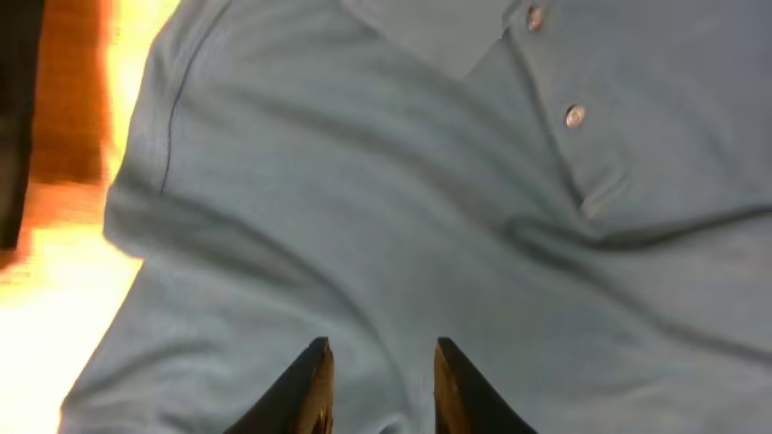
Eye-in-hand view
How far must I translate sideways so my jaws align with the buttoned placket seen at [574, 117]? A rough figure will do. 11 centimetres to the right to line up with the buttoned placket seen at [574, 117].
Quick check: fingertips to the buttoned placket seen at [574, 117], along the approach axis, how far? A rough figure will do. Looks like 17 centimetres.
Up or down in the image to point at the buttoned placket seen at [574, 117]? Up from the camera's view.
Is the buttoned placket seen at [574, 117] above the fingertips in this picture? Yes.
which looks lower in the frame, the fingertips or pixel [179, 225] In the frame, the fingertips appear lower than pixel [179, 225].
